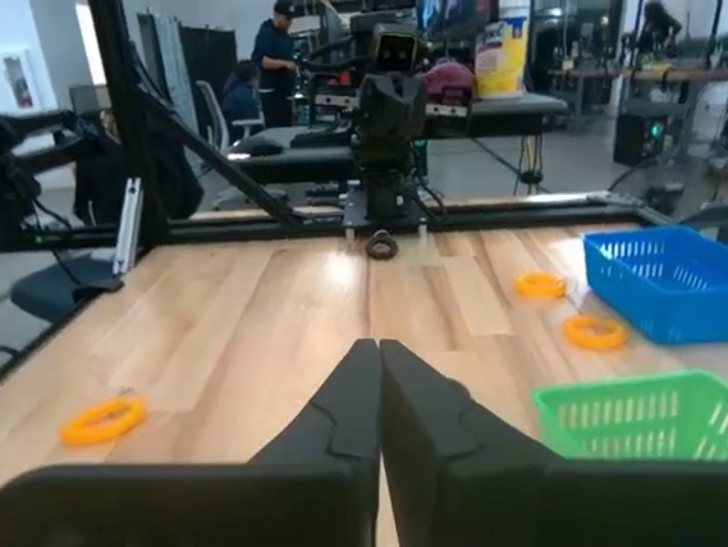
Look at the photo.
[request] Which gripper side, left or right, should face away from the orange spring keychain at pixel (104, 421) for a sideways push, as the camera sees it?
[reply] Right.
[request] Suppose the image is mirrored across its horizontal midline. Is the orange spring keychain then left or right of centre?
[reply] Left.
